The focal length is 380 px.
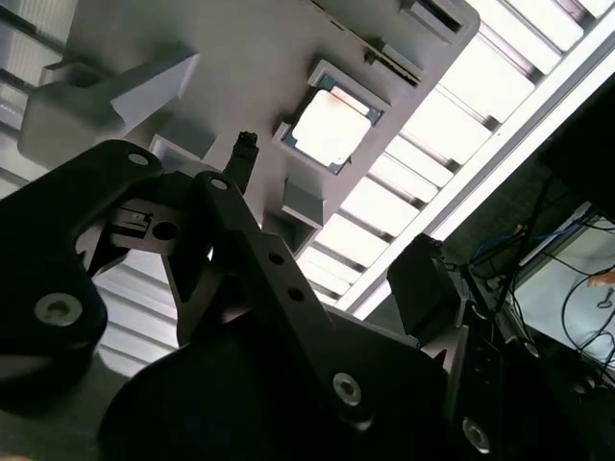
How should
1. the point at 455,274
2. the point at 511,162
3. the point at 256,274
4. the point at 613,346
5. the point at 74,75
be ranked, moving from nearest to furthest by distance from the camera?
the point at 256,274, the point at 74,75, the point at 511,162, the point at 455,274, the point at 613,346

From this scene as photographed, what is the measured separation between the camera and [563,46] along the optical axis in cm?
24.6

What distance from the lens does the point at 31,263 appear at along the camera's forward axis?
0.203 ft

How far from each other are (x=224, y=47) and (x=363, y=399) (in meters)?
0.240

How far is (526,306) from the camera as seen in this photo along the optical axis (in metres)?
1.323

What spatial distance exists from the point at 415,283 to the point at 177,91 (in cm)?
20.3

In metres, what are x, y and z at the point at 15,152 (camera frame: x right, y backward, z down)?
(-0.225, -0.293, -0.060)

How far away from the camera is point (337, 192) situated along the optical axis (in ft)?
0.980

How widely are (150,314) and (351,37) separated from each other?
0.315 m

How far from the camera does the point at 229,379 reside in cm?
6.4

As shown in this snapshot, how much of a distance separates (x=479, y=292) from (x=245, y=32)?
44.59 inches

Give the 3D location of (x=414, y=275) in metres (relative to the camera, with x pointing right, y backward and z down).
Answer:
(0.040, -0.139, 0.017)

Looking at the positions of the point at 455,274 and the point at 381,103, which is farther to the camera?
the point at 455,274

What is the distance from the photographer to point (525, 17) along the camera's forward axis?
0.238 metres

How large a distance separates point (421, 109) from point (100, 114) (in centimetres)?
21.0

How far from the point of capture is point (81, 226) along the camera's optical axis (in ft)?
0.242

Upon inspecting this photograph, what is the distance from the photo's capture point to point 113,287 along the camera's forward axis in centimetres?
36.7

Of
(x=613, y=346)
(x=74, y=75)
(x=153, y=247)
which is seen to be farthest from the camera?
(x=613, y=346)

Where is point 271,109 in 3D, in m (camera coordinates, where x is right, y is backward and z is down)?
(-0.024, -0.265, -0.083)

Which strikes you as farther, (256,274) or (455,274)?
(455,274)

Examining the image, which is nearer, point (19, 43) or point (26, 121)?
point (26, 121)

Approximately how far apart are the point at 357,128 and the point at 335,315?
0.194 m

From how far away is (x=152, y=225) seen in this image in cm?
9.9
